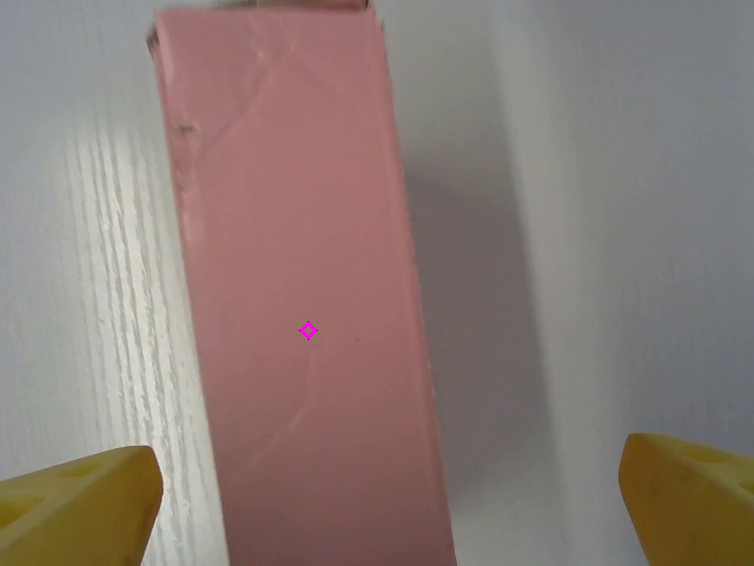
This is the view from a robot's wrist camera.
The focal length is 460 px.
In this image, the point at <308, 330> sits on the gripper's left.
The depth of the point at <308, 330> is 7.6 cm.
